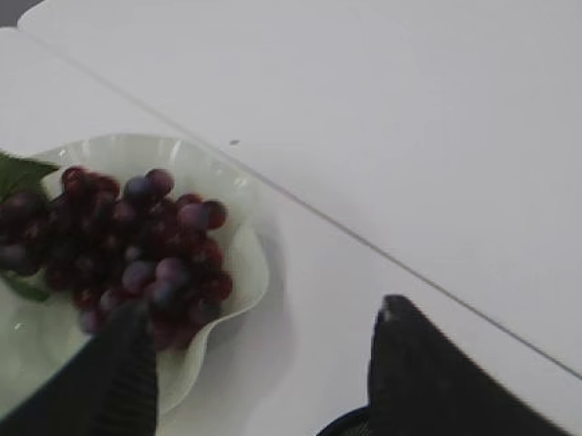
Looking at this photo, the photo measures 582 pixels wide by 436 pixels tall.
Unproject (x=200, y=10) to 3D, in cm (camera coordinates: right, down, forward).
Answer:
(-8.9, -20.5, 63.8)

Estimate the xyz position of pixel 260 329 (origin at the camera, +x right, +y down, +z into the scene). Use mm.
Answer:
(-18, 65, 390)

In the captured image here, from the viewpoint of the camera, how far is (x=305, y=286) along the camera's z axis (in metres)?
0.41

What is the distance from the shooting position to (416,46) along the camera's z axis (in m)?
0.54

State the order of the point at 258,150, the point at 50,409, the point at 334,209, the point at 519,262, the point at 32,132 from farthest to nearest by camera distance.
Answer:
1. the point at 32,132
2. the point at 258,150
3. the point at 334,209
4. the point at 519,262
5. the point at 50,409

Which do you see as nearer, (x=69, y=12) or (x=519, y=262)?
(x=519, y=262)

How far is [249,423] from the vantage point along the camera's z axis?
0.35 metres

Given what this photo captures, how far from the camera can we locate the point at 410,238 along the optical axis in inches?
16.37

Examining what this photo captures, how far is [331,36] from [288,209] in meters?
0.20

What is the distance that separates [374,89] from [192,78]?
160 mm

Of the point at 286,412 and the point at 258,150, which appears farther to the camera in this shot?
the point at 258,150

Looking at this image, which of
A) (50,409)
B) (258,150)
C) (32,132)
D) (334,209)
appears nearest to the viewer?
(50,409)

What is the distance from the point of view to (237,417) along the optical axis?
0.36m

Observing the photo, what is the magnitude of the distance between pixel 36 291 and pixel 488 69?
1.181 ft

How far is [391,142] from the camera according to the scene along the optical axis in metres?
0.47

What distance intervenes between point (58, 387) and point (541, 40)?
1.681 feet

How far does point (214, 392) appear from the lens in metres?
0.37

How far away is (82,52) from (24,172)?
0.25 metres

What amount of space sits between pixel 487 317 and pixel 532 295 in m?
0.03

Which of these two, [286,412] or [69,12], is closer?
[286,412]

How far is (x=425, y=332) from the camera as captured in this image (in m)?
0.10

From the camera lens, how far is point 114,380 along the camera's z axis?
3.60 inches

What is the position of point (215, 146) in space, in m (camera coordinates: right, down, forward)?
(-0.058, -0.055, 0.502)
